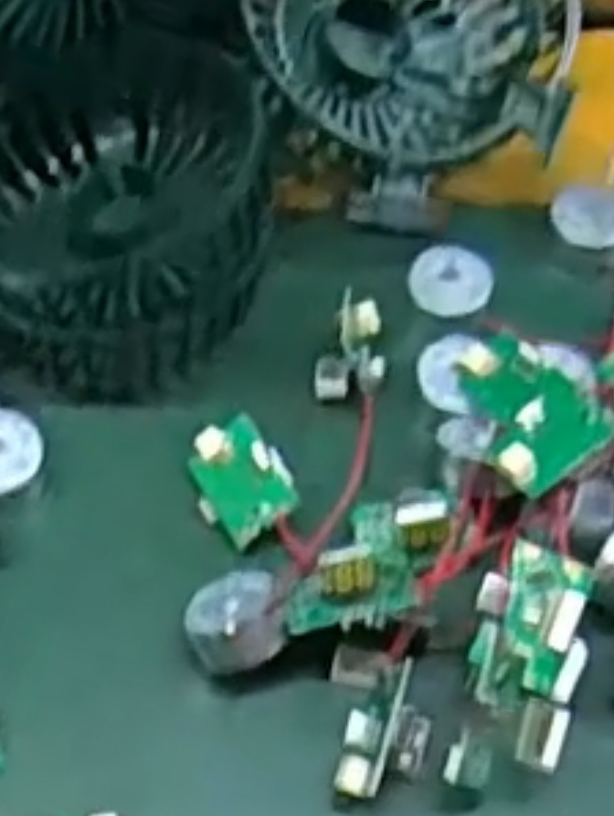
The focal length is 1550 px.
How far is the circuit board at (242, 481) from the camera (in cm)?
39.2
